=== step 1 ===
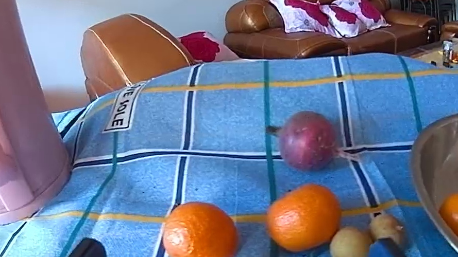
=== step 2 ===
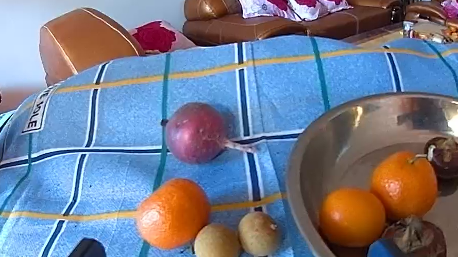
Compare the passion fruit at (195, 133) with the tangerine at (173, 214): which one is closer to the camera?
tangerine
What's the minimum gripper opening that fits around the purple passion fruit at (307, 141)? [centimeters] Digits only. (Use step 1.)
5.0
